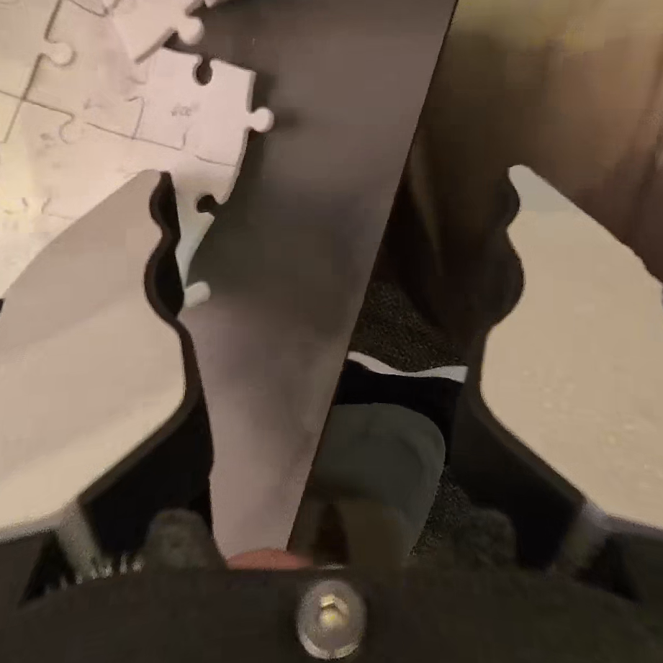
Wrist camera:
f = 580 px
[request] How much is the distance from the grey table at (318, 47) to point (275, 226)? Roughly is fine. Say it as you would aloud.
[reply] five centimetres
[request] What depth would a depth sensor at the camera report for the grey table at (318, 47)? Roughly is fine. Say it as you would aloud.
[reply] fourteen centimetres
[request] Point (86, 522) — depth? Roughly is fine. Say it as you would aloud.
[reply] seven centimetres
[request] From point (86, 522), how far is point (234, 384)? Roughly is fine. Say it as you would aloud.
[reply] nine centimetres
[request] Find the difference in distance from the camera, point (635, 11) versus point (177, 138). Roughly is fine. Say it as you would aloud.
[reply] five centimetres
